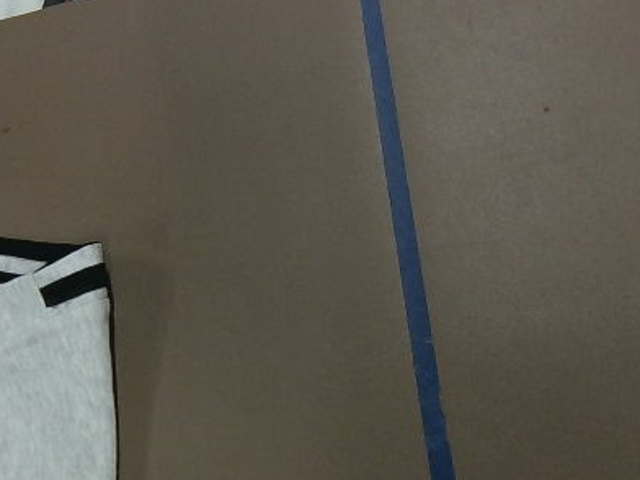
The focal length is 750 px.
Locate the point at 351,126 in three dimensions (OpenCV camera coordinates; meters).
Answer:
(0.016, -0.058, 0.391)

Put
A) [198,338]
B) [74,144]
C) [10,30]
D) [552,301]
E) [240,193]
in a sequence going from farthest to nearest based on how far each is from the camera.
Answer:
1. [10,30]
2. [74,144]
3. [240,193]
4. [198,338]
5. [552,301]

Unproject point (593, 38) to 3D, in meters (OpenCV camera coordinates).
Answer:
(0.135, -0.100, 0.384)

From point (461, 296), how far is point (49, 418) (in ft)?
0.668

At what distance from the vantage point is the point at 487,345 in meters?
0.337

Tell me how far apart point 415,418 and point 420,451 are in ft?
0.047

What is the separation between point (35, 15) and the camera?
45.9cm

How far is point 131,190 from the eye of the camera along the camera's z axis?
40.2 cm

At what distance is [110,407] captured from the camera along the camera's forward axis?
0.351m

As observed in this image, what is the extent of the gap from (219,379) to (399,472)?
0.309ft

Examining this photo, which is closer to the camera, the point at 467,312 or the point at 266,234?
the point at 467,312

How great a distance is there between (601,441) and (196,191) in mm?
227

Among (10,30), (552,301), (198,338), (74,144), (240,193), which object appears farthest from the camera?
(10,30)

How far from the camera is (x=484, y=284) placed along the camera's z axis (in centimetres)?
34.8

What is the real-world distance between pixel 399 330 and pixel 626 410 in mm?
101

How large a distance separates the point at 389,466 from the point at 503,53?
0.213m

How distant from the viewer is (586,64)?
0.379 metres

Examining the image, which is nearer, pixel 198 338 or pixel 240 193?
pixel 198 338

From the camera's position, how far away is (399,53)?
1.316 feet

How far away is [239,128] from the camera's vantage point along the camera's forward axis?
0.403 metres

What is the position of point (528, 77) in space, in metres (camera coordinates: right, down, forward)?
(0.103, -0.080, 0.382)

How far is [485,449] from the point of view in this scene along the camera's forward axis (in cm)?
32.1

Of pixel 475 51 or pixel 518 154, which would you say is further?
pixel 475 51
